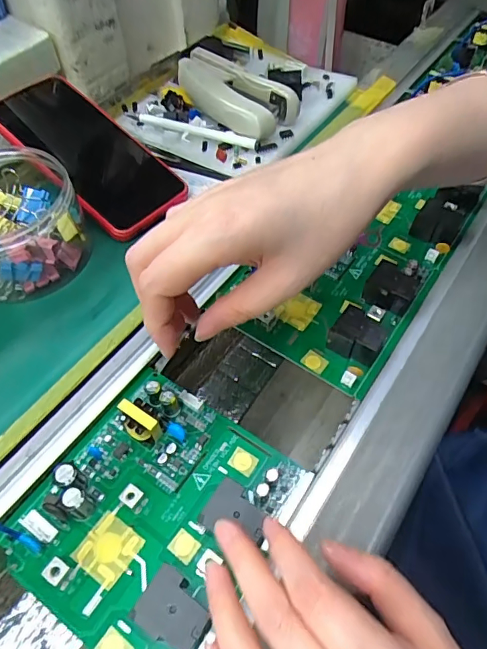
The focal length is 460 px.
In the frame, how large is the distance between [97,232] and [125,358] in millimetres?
118

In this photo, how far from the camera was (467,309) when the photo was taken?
322mm

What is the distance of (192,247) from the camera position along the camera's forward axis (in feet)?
0.64

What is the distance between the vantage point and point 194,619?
20.7 cm

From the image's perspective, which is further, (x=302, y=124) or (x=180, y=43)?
(x=180, y=43)

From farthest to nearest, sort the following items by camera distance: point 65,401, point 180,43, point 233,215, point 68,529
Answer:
point 180,43 > point 65,401 > point 68,529 > point 233,215

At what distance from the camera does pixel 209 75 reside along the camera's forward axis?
0.41 metres

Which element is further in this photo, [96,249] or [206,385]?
[206,385]

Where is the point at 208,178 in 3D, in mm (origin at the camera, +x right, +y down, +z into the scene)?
(-30, -124, 395)

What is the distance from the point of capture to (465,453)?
16.86 inches

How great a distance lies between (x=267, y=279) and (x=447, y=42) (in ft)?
1.55

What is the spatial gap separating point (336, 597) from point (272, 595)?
0.082 feet

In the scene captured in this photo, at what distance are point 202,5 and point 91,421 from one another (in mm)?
560

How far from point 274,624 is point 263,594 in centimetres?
1.1

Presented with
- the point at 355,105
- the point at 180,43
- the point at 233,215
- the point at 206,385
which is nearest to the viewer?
the point at 233,215

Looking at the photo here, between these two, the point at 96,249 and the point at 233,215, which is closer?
the point at 233,215

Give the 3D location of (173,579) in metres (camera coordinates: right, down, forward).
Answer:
(-0.033, 0.119, 0.216)

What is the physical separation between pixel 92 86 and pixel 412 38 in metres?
0.36

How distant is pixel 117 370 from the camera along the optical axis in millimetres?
292

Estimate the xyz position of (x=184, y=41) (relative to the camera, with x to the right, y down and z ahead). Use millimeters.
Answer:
(-77, -364, 597)

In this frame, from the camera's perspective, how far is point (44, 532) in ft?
0.79

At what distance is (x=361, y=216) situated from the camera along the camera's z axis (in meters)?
0.20

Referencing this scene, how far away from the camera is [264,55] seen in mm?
490
